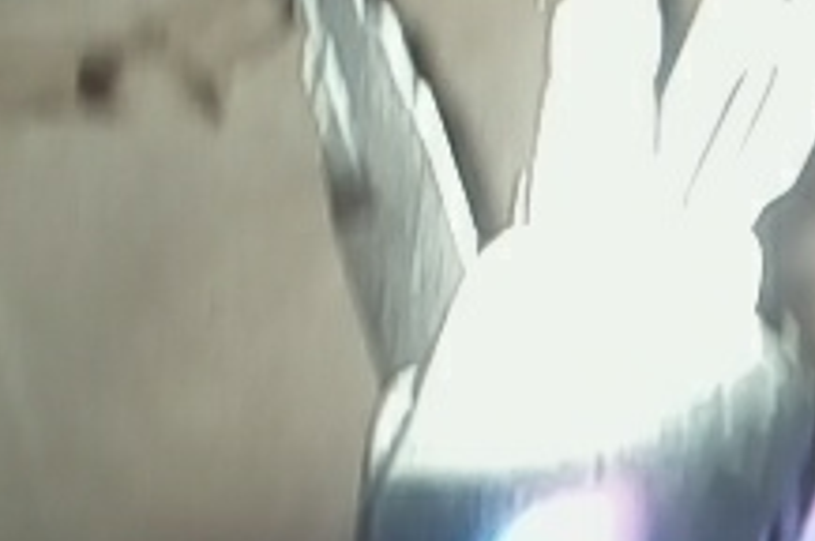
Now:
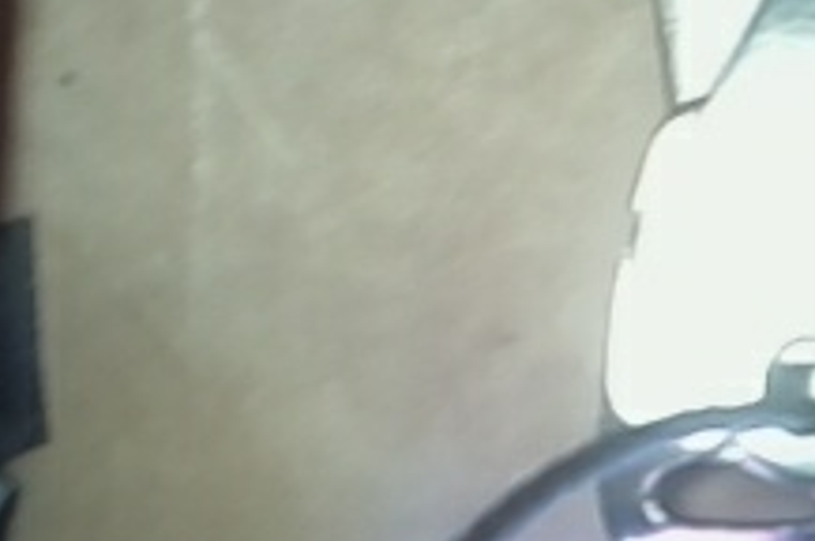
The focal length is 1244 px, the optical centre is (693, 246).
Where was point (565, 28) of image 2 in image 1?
[292, 258]
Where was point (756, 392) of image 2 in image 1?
moved
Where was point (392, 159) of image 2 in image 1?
[181, 397]
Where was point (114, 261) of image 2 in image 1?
out of view
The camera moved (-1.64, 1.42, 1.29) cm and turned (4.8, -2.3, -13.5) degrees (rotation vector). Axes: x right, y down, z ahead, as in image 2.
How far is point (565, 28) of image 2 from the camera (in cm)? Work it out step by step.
Same point in image 1: (292, 258)
Lens distortion: small
With the camera's turn undone = (292, 258) rotated by (-4.8, 2.3, 13.5) degrees = (342, 273)
Disparity in y = 273 - 28 = 245 px
Pixels from centre = 273 - 246 = 27 px
Depth = (focal length * move down - pixels from centre * move ahead) / disparity = (1244 * 1.42 - 27 * 1.29) / 245 = (1766.48 - 34.83) / 245 = 1731.65 / 245 = 7.1 cm
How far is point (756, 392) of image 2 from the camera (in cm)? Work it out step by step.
Same point in image 1: it moved, so can't triangulate
Estimated depth ≈ 6.3 cm
